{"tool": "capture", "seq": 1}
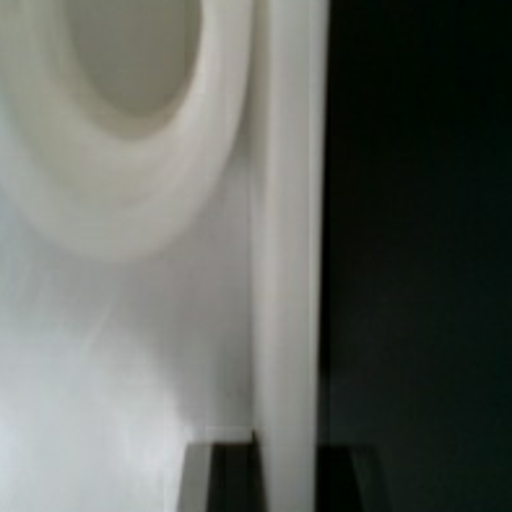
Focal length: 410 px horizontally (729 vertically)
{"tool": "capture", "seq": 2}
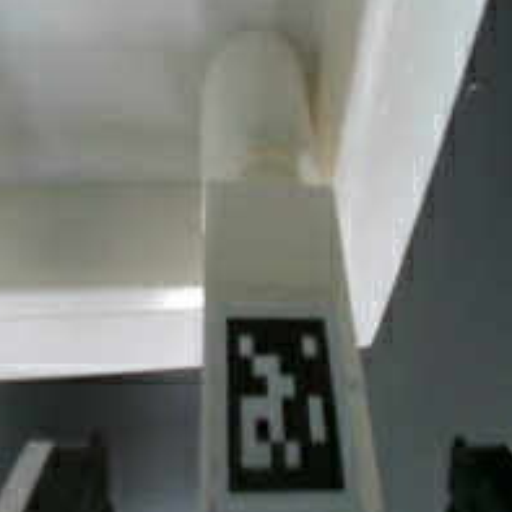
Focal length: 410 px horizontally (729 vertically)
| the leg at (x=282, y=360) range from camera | 3.2 inches. |
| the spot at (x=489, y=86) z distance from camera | 5.5 inches. |
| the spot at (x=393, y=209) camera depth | 4.7 inches. |
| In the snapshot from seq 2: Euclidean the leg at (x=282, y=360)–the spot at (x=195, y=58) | 2.5 inches. |
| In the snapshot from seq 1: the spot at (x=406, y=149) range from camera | 3.6 inches. |
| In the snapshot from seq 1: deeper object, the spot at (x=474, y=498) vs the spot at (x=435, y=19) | The spot at (x=474, y=498). |
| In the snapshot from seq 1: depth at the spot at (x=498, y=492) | 4.5 inches. |
